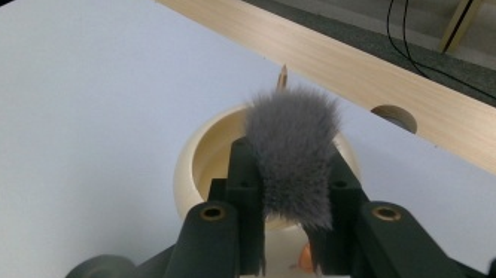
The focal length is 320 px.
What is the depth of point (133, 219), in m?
0.263
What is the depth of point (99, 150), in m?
0.306
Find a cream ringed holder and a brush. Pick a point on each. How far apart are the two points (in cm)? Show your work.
Cream ringed holder: at (207, 165), depth ~ 19.2 cm
Brush: at (294, 149), depth ~ 8.4 cm
Gap in the image plane ~ 3.9 cm
Depth gap = 19.2 - 8.4 = 10.8 cm
Total distance = sqrt(gap in the image plane**2 + depth gap**2) = sqrt(3.9**2 + 10.8**2) = 11.5 cm
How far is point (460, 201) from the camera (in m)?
0.257
